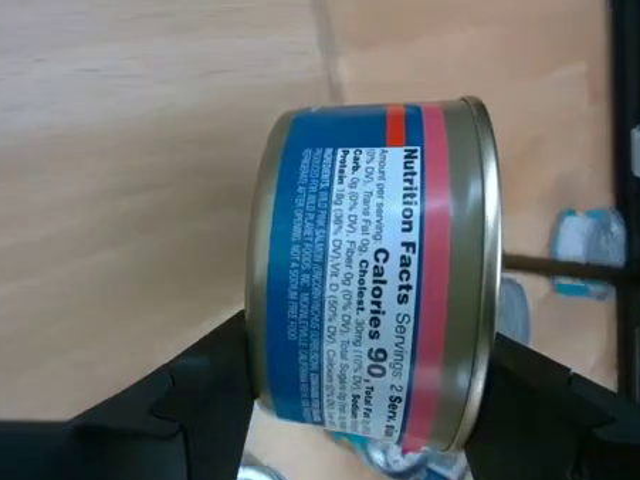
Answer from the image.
Q1. Which is nearer to us in this shot, the blue-and-red label at column 375, row 273 or the spot at pixel column 223, row 250? Return JSON.
A1. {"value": "blue-and-red label at column 375, row 273"}

Q2. distance from camera to the spot at pixel column 268, row 371 in mm? Return JSON.
A2. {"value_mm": 85}

Q3. Range to the spot at pixel column 2, row 206 in mm? Return JSON.
A3. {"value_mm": 139}

Q4. What is the distance between the camera and the spot at pixel column 321, row 14 in mm? Return JSON.
A4. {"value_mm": 218}

Q5. Give the range difference of the spot at pixel column 518, row 199 relative to the spot at pixel column 277, row 101. Report lengths in mm. Return JSON.
A5. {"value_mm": 178}

